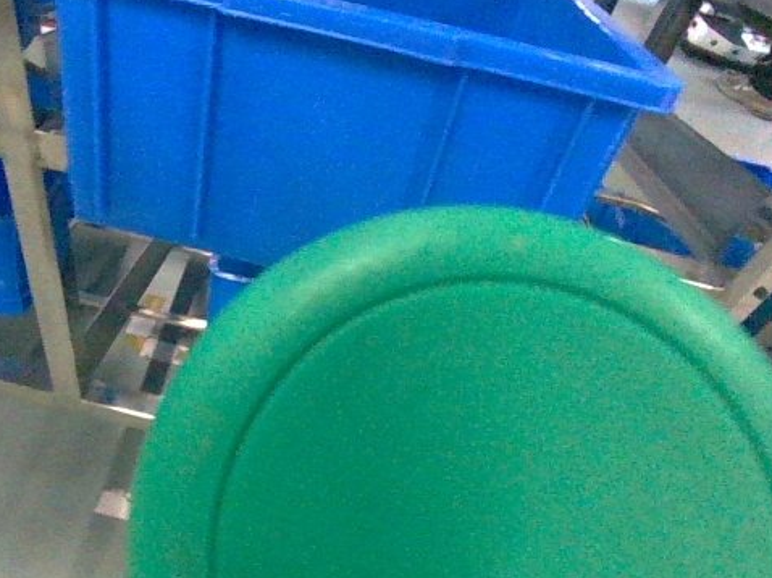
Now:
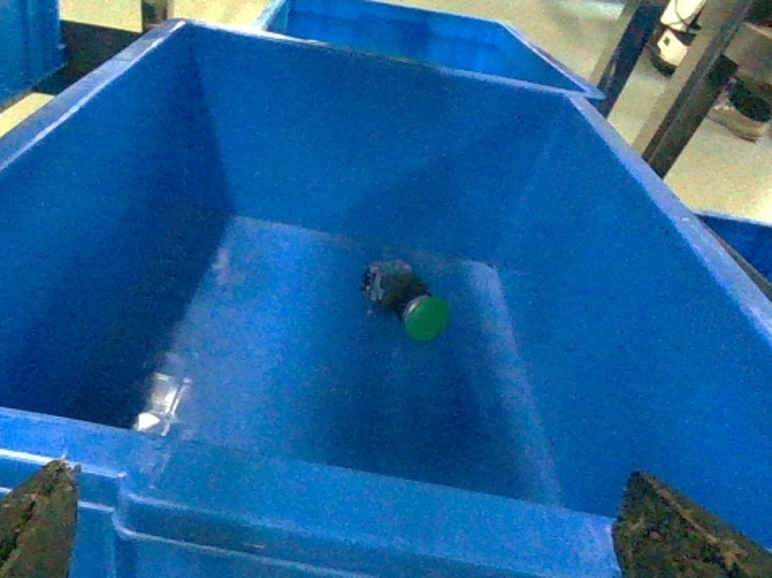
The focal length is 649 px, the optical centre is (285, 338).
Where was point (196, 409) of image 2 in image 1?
hidden
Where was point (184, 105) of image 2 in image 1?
out of view
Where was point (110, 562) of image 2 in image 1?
[210, 62]
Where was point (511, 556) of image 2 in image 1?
[407, 23]
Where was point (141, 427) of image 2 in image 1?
hidden
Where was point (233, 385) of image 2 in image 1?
hidden
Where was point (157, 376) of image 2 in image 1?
hidden
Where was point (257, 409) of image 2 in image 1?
hidden
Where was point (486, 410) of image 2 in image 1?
hidden
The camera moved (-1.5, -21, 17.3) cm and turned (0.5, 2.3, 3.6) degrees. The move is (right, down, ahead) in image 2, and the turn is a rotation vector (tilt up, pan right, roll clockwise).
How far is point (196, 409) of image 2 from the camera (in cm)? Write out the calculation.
In image 1: hidden, so can't triangulate
Depth by eye ≈ 42.4 cm
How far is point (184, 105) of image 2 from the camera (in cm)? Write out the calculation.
In image 1: out of view, so can't triangulate
Depth by eye ≈ 55.8 cm
